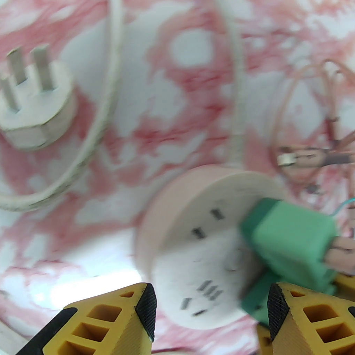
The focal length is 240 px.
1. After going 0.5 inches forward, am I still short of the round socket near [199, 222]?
Yes.
